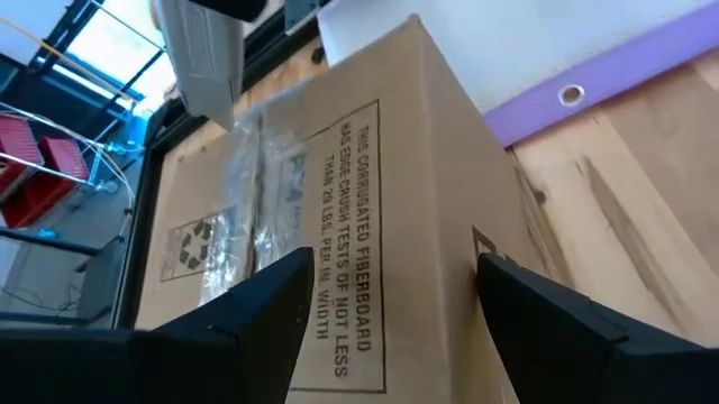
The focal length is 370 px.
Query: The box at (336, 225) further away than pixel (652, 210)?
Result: no
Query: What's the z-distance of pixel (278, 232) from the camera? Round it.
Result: The camera is 13 cm from pixel (278, 232).
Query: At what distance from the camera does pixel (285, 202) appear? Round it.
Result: Roughly 14 cm.
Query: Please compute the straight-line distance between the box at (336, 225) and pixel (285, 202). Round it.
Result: Somewhere around 3 cm.
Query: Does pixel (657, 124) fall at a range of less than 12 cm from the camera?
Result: no
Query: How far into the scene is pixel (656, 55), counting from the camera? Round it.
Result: 20 cm.
